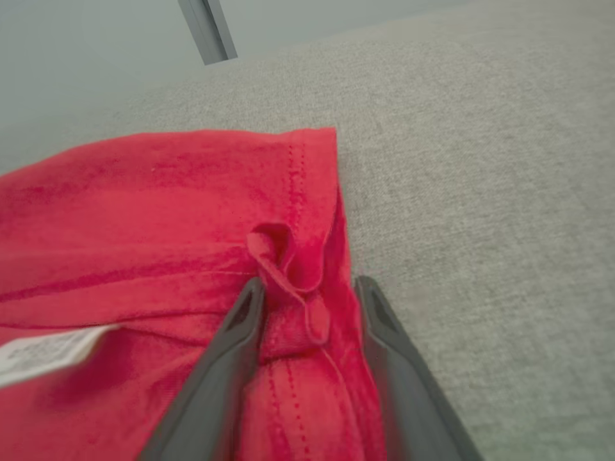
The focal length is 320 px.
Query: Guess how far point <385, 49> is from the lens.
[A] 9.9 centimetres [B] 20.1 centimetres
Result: [B]
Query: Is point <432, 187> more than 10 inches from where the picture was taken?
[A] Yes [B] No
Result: [B]
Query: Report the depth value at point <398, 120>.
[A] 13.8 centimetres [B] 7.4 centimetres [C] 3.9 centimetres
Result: [A]
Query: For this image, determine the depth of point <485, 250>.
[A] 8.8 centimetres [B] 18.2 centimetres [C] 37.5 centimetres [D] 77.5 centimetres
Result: [A]
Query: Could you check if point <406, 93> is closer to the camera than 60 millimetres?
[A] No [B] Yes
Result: [A]
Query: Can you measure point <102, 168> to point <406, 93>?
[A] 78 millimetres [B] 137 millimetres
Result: [B]
